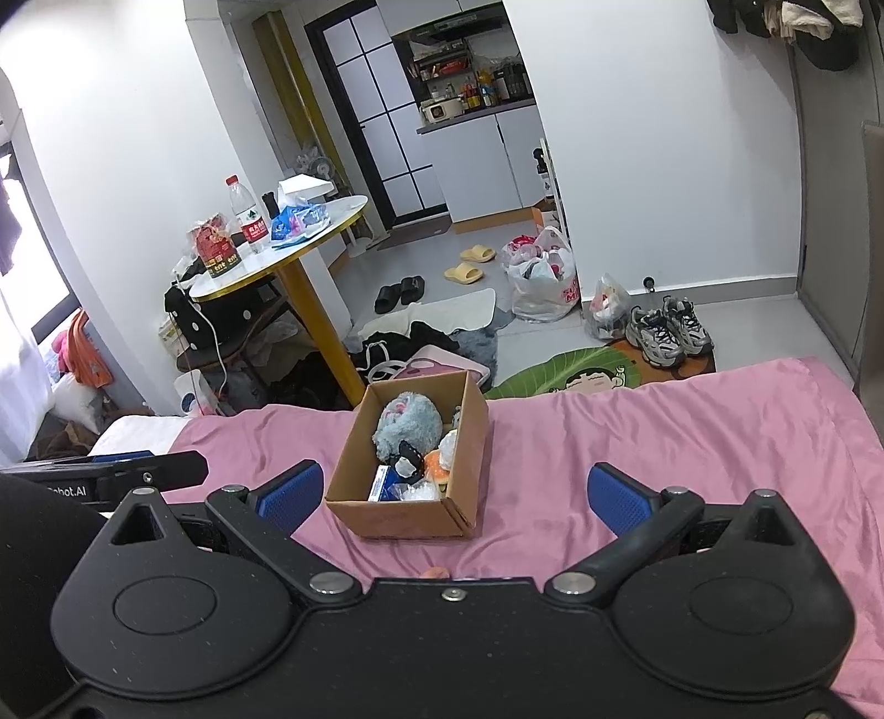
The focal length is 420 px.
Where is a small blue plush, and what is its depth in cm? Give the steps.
Position in the image: (409, 418)
Edges: (374, 433), (440, 418)
Size in pixels = √((440 − 374)² + (433 − 418)²) = 68 px
Real size ≈ 9.2 cm
Distance = focal length × real size / size in pixels = 420 × 9.2 / 68 = 56.8 cm
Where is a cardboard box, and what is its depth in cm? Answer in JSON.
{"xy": [452, 515], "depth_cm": 41.0}
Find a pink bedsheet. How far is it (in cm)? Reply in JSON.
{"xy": [780, 425], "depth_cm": 39.1}
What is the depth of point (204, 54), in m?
1.090
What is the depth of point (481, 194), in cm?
246.9
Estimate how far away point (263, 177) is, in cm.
150.5
